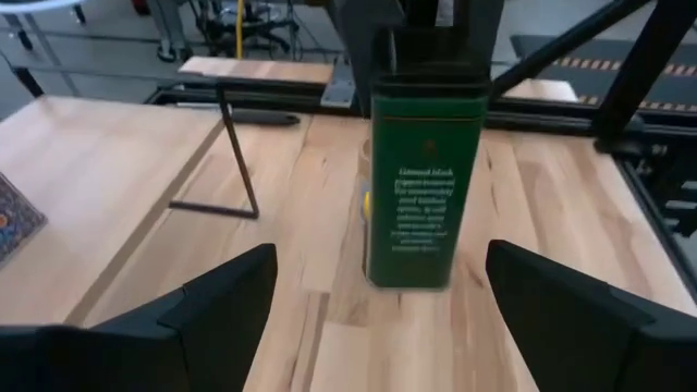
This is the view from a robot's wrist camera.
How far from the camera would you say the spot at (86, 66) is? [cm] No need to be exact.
240 centimetres
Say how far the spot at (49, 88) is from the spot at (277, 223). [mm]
2621 millimetres
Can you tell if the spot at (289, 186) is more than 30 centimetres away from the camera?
yes
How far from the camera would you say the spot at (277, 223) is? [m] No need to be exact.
0.43 metres
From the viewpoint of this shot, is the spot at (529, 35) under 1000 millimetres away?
no
